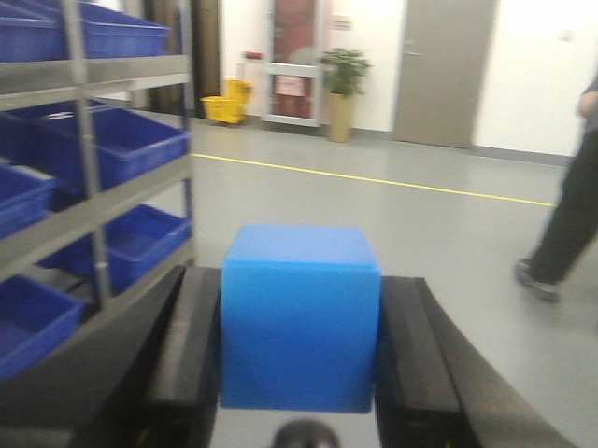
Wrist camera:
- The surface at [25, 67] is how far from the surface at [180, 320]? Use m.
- 1.28 meters.
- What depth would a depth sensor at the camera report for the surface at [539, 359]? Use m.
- 1.73 meters.
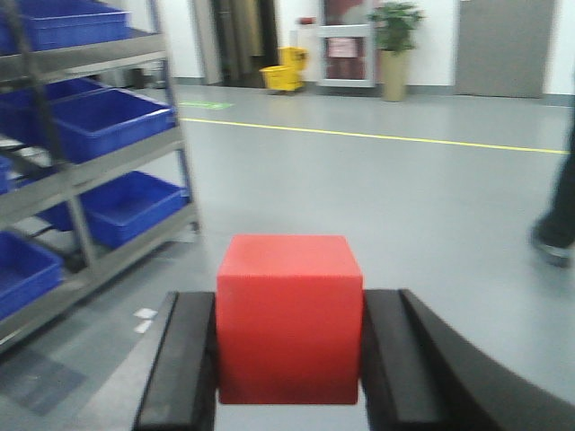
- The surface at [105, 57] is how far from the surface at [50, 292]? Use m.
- 0.88 meters.
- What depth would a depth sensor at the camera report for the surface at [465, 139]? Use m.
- 3.29 meters.
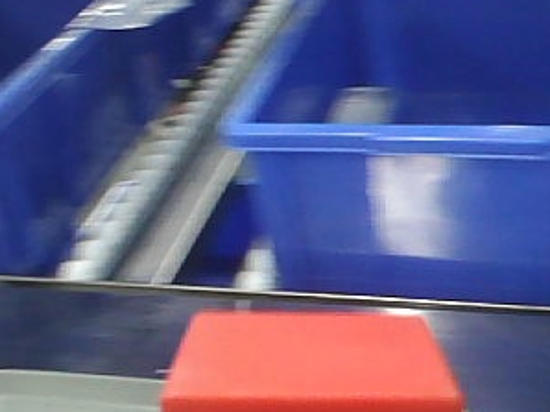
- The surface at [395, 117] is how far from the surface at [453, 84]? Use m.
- 0.09 meters.
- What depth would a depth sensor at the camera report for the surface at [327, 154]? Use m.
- 0.70 meters.
